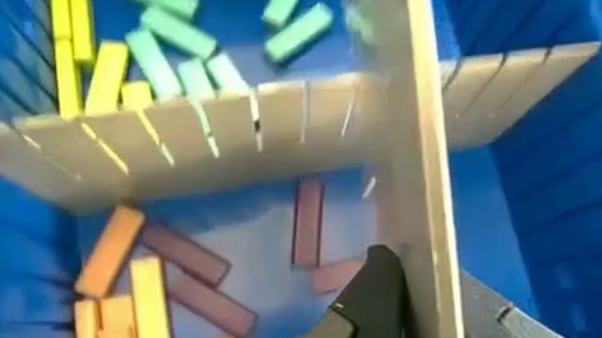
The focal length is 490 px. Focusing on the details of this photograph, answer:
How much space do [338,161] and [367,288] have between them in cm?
34.7

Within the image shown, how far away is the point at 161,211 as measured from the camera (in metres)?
0.43

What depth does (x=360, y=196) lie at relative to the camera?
44.0cm

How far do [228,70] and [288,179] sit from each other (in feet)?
0.39

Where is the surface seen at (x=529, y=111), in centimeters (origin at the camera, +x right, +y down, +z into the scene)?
(18.2, -4.6, 37.4)

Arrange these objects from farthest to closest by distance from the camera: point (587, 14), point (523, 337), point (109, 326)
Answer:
point (109, 326), point (587, 14), point (523, 337)

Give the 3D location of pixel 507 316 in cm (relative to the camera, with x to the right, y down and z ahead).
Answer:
(3.0, 2.1, 6.7)

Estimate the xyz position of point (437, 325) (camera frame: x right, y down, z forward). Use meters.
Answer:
(0.018, 0.021, 0.062)

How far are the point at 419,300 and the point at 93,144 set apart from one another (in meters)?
0.28

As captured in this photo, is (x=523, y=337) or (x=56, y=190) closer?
(x=523, y=337)

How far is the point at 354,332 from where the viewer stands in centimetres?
6.5

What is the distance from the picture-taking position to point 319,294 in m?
0.42

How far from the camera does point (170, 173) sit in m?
0.38

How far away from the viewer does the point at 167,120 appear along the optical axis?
0.30m

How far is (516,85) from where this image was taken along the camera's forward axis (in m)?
0.32

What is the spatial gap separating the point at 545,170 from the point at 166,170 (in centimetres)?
28.7

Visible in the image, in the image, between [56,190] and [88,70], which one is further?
[88,70]

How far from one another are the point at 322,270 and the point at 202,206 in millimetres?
116

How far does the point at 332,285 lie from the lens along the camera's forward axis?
0.42 meters

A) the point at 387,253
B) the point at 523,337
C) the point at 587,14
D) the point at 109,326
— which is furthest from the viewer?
the point at 109,326

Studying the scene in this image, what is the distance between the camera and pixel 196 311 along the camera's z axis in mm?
409

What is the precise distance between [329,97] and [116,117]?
12.0 centimetres

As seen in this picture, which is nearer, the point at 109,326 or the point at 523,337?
the point at 523,337
